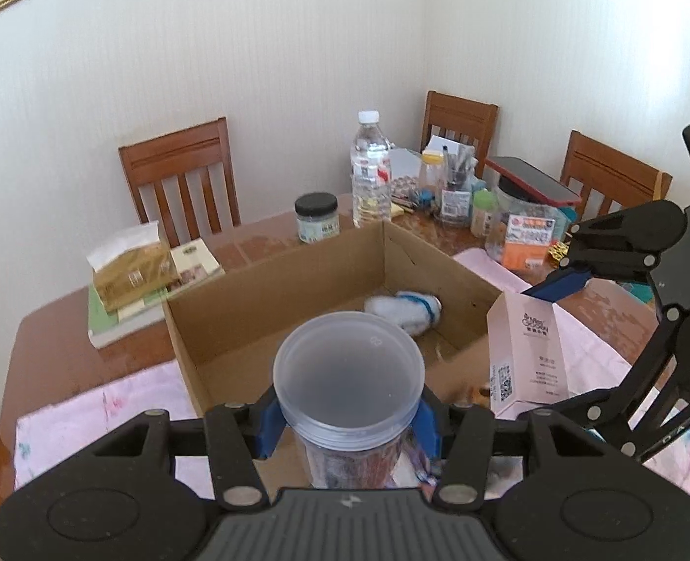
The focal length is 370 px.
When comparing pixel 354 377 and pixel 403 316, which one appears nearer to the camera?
pixel 354 377

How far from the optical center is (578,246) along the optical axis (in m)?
0.218

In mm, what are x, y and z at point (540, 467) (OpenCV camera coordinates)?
(42, 39, 63)

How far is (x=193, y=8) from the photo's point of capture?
90.2 cm

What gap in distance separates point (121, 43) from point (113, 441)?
4.307ft

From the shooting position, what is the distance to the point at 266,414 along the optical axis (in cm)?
10.7

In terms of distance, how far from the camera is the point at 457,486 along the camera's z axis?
5.9 cm

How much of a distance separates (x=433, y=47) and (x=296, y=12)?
0.634 metres

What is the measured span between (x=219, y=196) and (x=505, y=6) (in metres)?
1.297

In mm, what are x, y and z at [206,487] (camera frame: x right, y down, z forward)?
(-131, 193, 286)

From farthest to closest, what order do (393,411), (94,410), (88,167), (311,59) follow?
(311,59) → (88,167) → (94,410) → (393,411)

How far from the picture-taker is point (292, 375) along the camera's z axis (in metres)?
0.118

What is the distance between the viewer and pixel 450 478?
0.206ft

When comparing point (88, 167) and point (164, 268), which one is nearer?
point (164, 268)

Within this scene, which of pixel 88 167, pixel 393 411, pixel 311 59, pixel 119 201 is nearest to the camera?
pixel 393 411

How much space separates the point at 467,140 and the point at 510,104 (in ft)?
0.840

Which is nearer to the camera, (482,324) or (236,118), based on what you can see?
(482,324)

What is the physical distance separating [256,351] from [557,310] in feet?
1.354

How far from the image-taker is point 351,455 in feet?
0.356

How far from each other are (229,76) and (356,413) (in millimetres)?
1321

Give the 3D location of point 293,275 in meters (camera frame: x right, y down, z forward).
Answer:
(-0.061, -0.007, 0.429)

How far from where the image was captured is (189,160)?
113.6 centimetres

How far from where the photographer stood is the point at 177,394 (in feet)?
1.232
